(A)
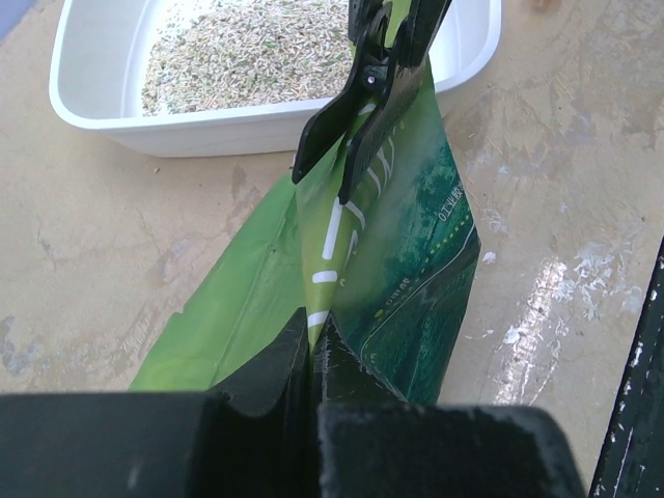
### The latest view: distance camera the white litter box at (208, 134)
~31 cm

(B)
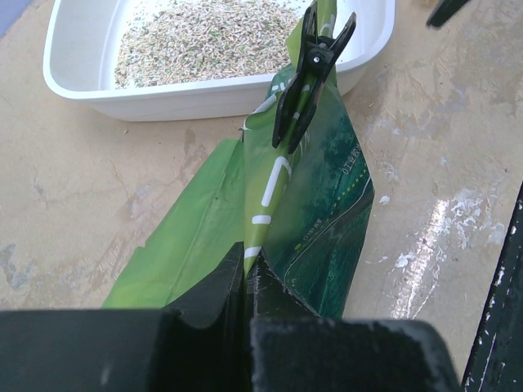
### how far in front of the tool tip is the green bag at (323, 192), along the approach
~4 cm

